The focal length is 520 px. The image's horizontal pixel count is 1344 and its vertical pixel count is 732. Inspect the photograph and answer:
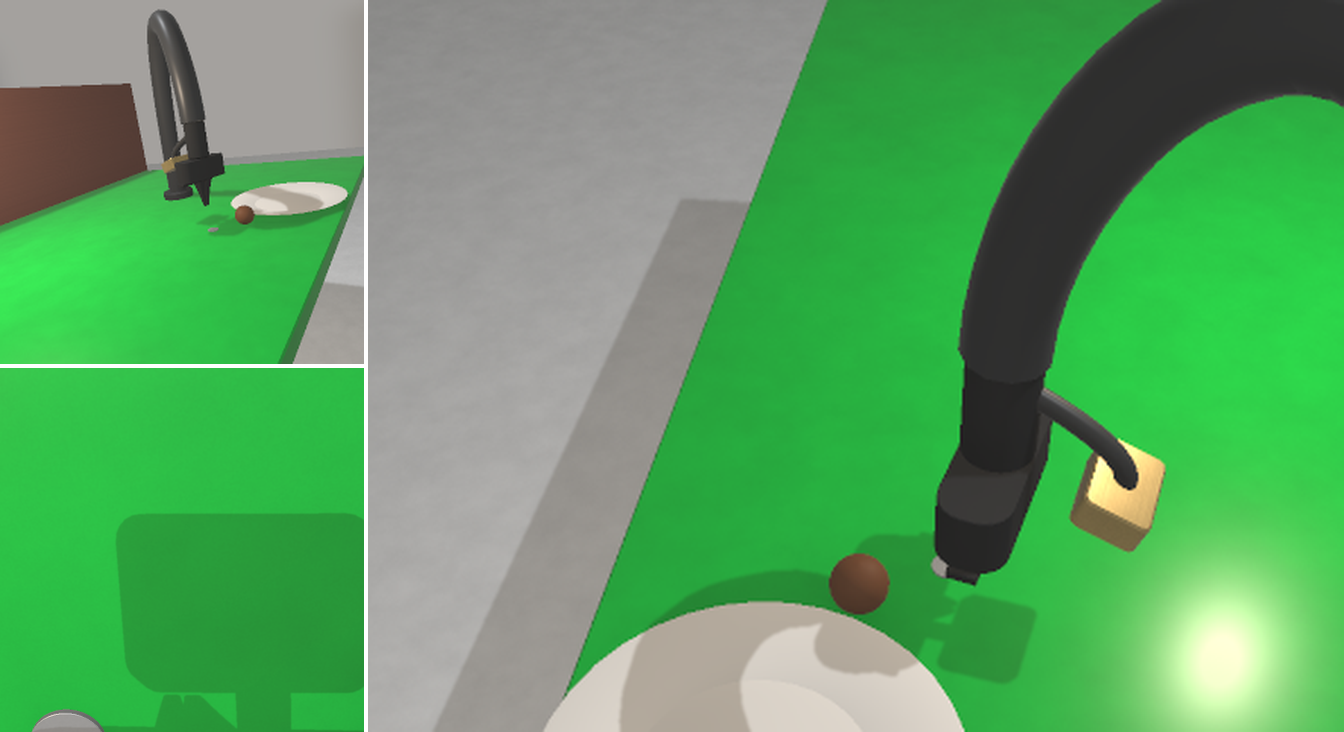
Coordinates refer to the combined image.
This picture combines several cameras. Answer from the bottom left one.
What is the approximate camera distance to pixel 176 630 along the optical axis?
0.137 m

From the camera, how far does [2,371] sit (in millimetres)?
114

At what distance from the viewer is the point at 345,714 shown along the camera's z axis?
146 millimetres

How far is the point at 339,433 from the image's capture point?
120 mm

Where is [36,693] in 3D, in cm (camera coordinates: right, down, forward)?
(-4.0, 4.0, 14.3)

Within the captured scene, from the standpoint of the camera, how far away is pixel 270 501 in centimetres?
12.5

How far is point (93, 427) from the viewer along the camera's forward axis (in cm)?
11.8

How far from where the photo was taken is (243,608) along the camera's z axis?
0.135 metres

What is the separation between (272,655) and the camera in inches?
5.50

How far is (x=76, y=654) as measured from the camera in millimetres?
139
